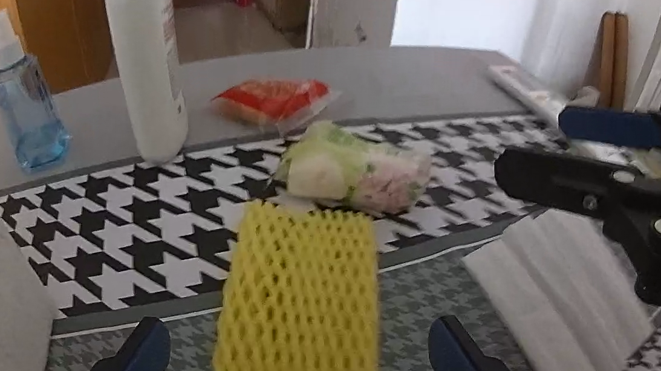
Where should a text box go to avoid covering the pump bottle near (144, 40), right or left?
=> Right
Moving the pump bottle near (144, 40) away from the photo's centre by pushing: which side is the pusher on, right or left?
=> Right
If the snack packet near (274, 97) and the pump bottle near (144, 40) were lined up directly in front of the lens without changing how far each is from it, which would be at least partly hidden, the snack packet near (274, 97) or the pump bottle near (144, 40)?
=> The snack packet
